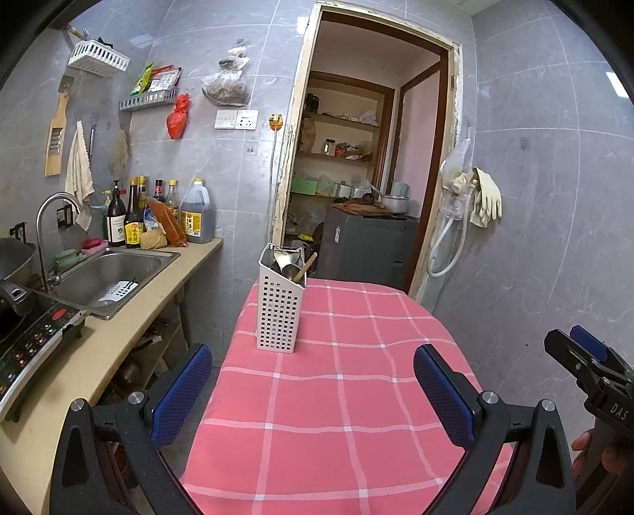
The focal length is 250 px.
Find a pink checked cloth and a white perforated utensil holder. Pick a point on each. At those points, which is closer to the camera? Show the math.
Pink checked cloth: at (333, 428), depth ≈ 27.7 cm
White perforated utensil holder: at (280, 296), depth ≈ 38.2 cm
Depths: 27.7 < 38.2
Closer to the camera: pink checked cloth
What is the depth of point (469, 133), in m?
0.824
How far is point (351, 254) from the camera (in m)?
1.425
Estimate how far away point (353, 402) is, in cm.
32.8
